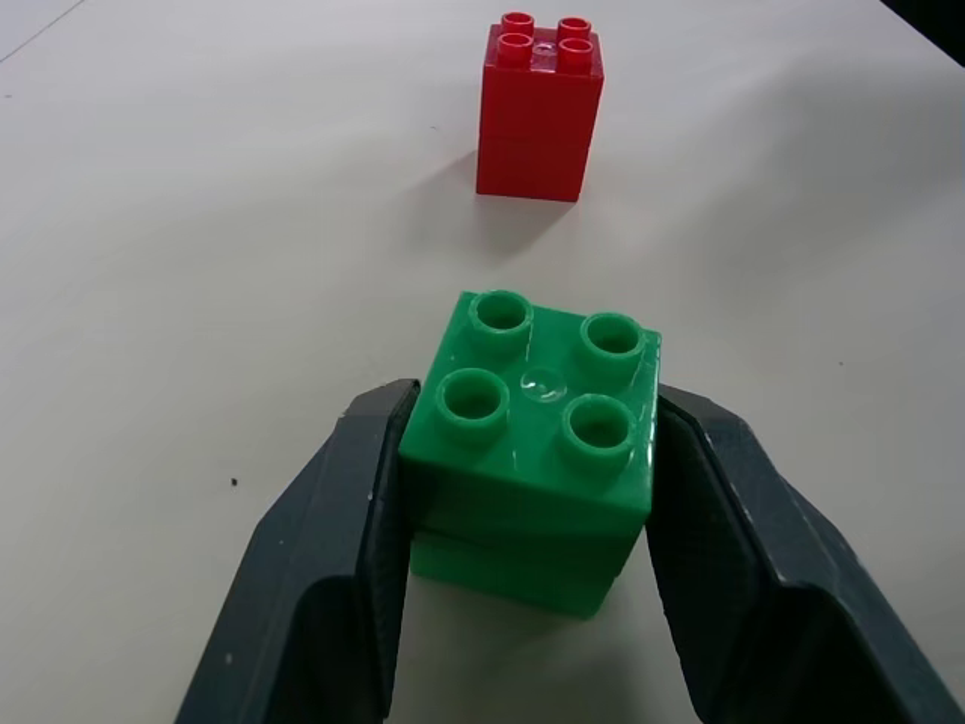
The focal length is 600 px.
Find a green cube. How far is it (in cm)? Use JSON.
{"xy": [536, 444], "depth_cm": 7.7}
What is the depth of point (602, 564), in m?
0.079
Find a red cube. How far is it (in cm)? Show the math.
Location: (539, 109)
Opposite edges: (531, 197), (547, 29)
Size in the image = √((547 − 531)² + (197 − 29)²) = 169 px
True size ≈ 4.9 cm
Distance = focal length × true size ÷ size in the image = 600 × 4.9 ÷ 169 = 17.4 cm
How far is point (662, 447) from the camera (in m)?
0.086
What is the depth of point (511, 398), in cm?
8.2
